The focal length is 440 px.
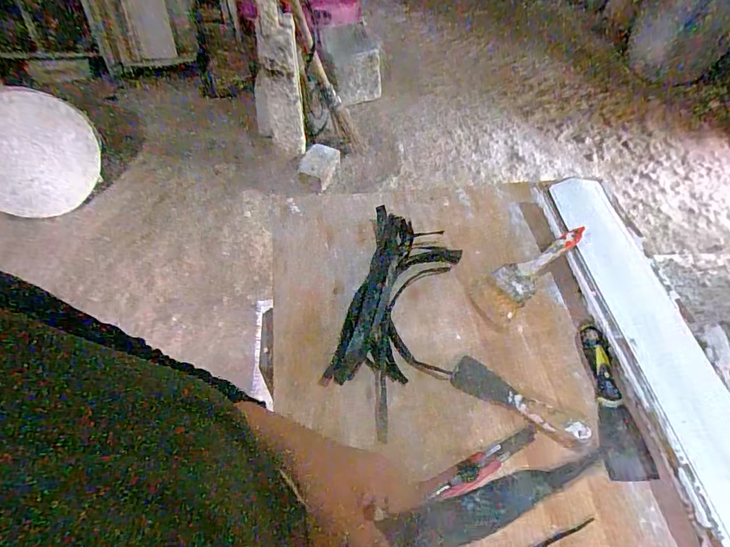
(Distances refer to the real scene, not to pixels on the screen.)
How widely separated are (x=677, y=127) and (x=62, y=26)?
2926mm

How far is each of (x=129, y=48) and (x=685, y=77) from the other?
276.4cm

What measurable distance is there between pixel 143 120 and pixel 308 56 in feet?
3.113

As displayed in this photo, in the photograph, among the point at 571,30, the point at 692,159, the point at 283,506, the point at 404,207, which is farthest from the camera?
the point at 571,30

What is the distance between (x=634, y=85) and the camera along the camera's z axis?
83.78 inches

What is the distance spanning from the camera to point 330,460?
14.04 inches

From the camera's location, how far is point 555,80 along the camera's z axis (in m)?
2.228

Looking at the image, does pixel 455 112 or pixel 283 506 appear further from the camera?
pixel 455 112

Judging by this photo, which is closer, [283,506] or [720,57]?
[283,506]

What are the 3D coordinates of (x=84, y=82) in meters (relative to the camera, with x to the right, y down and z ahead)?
(-1.336, -0.914, 2.075)

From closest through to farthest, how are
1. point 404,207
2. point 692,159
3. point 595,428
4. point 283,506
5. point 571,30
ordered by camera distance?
1. point 283,506
2. point 595,428
3. point 404,207
4. point 692,159
5. point 571,30

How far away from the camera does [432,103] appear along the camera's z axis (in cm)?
220.7

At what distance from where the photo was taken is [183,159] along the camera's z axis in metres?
1.996

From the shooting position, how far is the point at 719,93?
2.092m

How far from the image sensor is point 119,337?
1.079ft

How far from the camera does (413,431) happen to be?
531 mm

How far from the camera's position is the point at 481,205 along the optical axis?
0.736 meters

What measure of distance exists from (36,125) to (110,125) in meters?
0.379

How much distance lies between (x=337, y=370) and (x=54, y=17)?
242.2 cm

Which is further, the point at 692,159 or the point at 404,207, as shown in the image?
the point at 692,159

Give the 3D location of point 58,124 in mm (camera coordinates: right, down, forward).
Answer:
(-1188, -578, 1688)

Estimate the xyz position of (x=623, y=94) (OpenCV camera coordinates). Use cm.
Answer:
(124.3, -86.1, 208.9)

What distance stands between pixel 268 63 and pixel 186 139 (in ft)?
2.191
